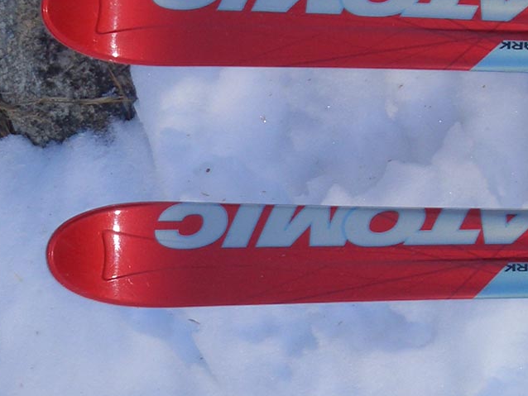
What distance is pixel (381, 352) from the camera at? 0.86m.
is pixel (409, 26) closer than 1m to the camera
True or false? True.
